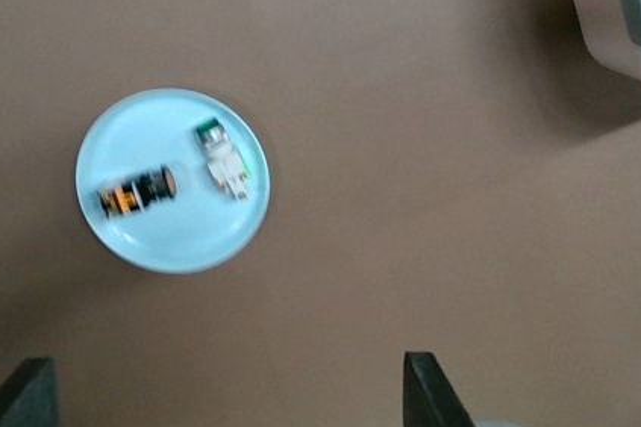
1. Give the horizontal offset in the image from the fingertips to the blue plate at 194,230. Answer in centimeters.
left by 6.8 centimeters
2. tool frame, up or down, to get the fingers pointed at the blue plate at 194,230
down
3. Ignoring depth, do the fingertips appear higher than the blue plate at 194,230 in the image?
no
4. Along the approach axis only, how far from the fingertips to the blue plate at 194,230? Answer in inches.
approx. 16.8 inches
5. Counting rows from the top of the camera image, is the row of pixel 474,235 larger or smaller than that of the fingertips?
smaller
